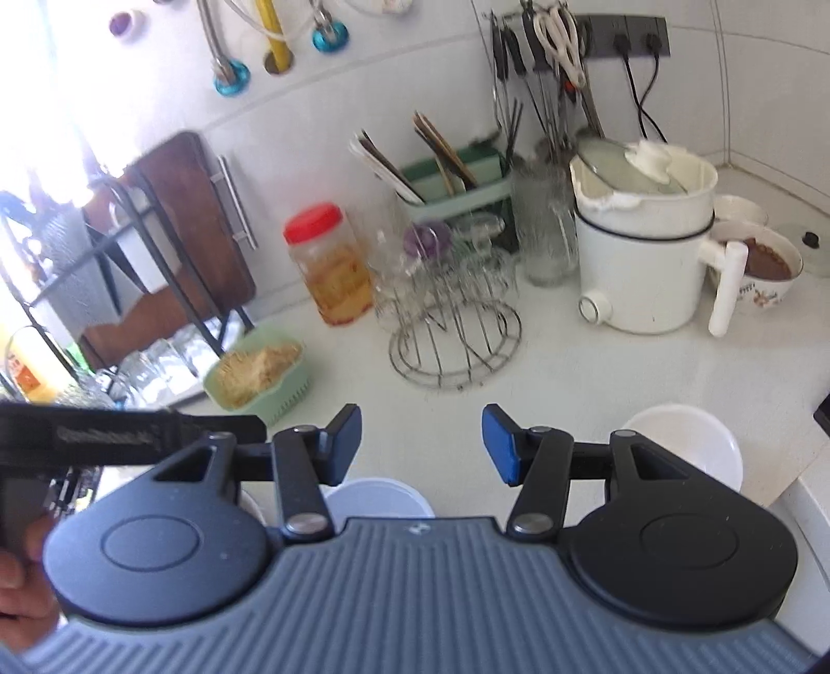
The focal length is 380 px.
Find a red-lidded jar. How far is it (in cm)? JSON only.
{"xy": [318, 235], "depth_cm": 51.2}
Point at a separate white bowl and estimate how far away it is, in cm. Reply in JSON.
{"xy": [687, 431], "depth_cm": 26.1}
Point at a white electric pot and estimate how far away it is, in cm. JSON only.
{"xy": [647, 249], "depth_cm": 32.3}
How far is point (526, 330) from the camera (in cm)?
46.1
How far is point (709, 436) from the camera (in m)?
0.243
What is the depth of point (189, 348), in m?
0.537
